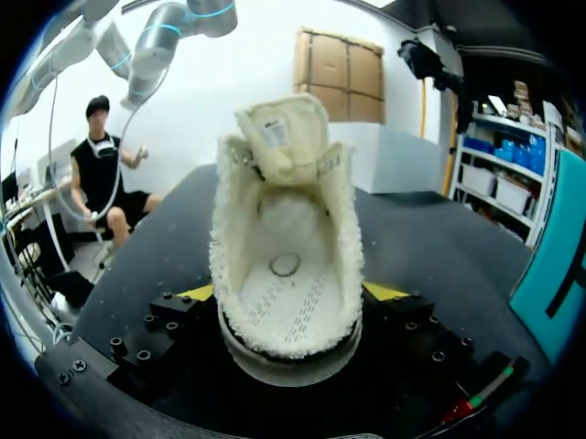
<question>Judging by depth only, is the spot at (x=233, y=80) nearer to the viewer than the spot at (x=442, y=108)?</question>
<answer>yep</answer>
<question>Tell me if the spot at (x=150, y=276) is beyond 20 centimetres from the camera.</question>
<answer>nope</answer>
<question>How far does the spot at (x=175, y=303) lie from the point of view of this shot?</question>
<answer>roughly 6.9 centimetres</answer>
<question>camera to the spot at (x=298, y=79) distance pls</question>
<answer>roughly 121.7 centimetres</answer>
<question>Say the depth of the spot at (x=233, y=83).</question>
<answer>roughly 118.5 centimetres</answer>
<question>Give the depth of the spot at (x=290, y=87) relative to the camera.</question>
<answer>roughly 129.9 centimetres</answer>
<question>how far the spot at (x=442, y=108) from the spot at (x=233, y=83)</question>
<answer>roughly 205.5 centimetres</answer>
